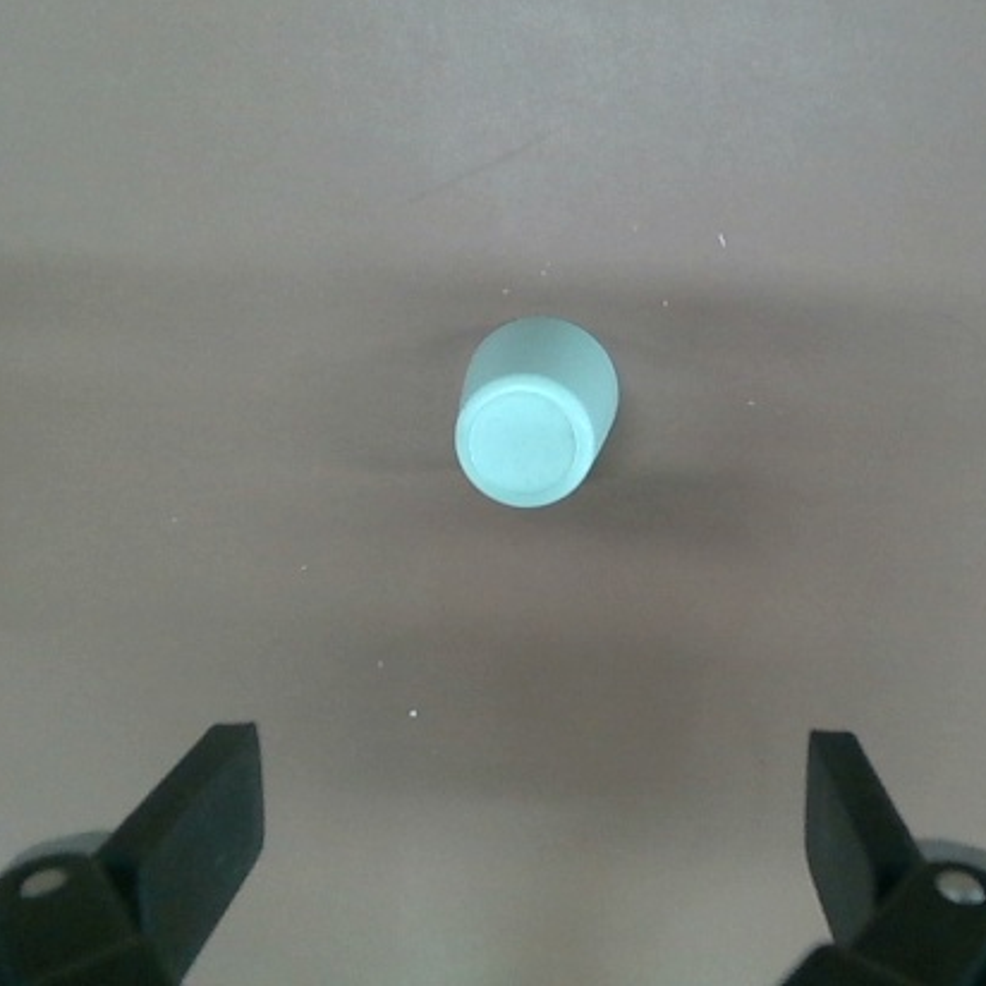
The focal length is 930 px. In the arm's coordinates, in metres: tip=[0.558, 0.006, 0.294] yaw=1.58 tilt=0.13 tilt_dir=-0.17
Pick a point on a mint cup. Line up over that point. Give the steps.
Mint cup: at (534, 415)
Going straight down, the gripper lands at: (583, 435)
Gap right in the image: about -0.019 m
Gap up in the image: about 0.009 m
Image right, in the arm's axes = (cos(yaw), sin(yaw)) = (cos(1.58), sin(1.58)) = (-0.009, 1.000)
Image up, in the arm's axes = (-sin(yaw), cos(yaw)) = (-1.000, -0.009)
Move = gap right * image right + gap up * image up = -0.019 * (-0.009, 1.000) + 0.009 * (-1.000, -0.009) = (-0.009, -0.019) m
Target = tip + move = (0.558, 0.006) + (-0.009, -0.019) = (0.549, -0.013) m
Length of the move = sqrt((-0.009)^2 + (-0.019)^2) = 0.021 m
Lined up already (within 0.02 m)? 0.021 >= 0.02, so no
